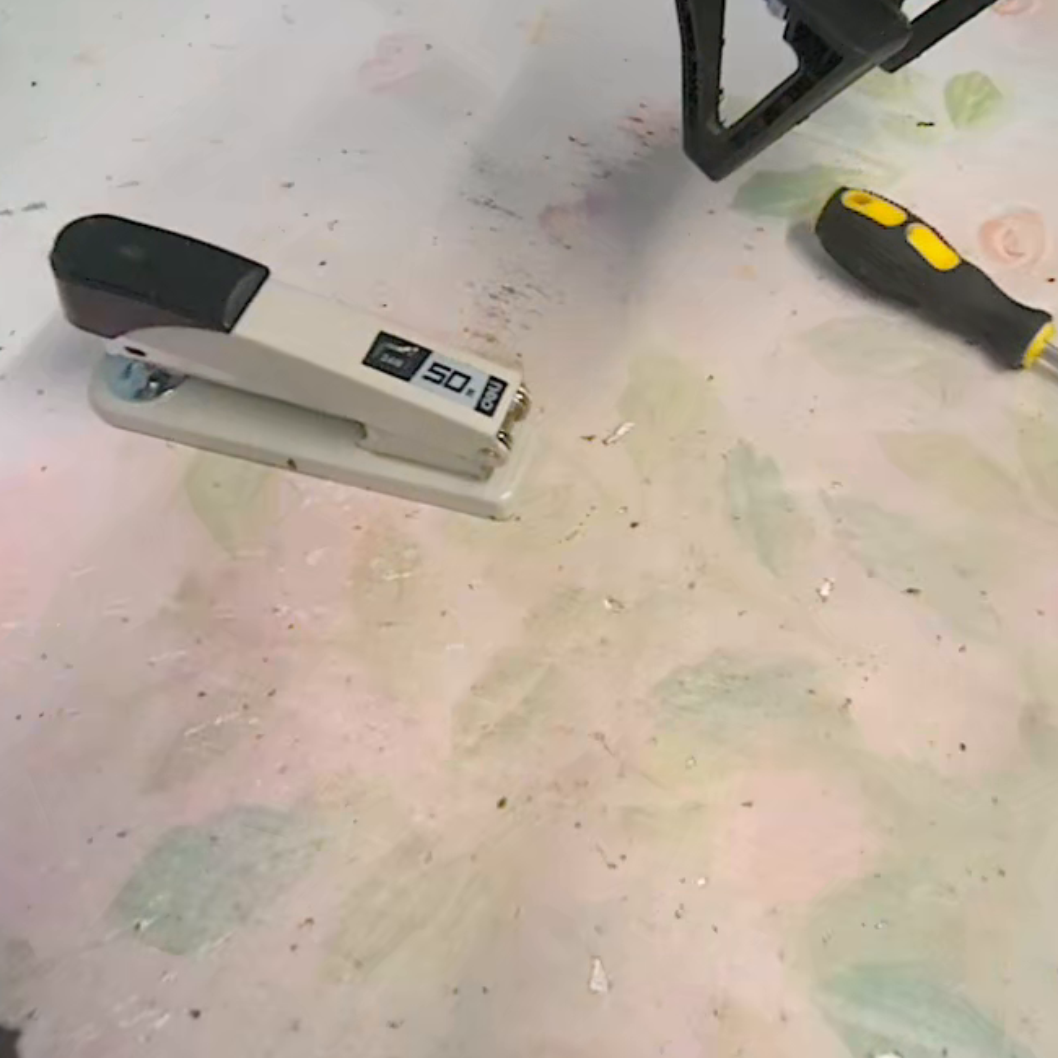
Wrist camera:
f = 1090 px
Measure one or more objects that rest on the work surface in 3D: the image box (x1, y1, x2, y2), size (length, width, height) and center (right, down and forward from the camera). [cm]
- white and black stapler: [50, 215, 531, 518], [14.8, 2.7, 6.1], [-7.0, -4.4, 32.4] cm

